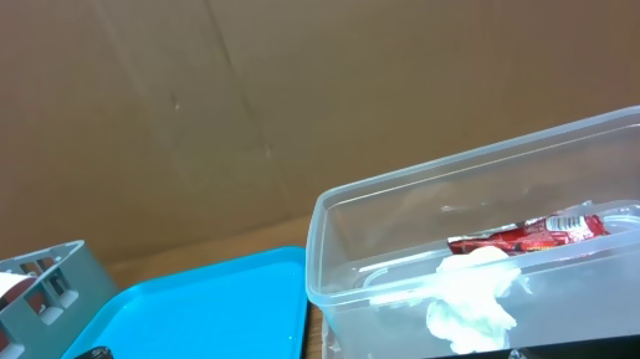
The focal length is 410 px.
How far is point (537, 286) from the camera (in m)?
0.250
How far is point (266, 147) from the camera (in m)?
0.605
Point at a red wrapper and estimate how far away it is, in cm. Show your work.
Location: (542, 234)
Edge pixels: (452, 252), (602, 222)
Apparent size = √((602 - 452)² + (252 - 222)²) = 153 px
Physical size ≈ 13.2 cm
Depth = focal length · physical size / apparent size = 410 · 13.2 / 153 = 35.4 cm
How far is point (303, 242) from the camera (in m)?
0.566
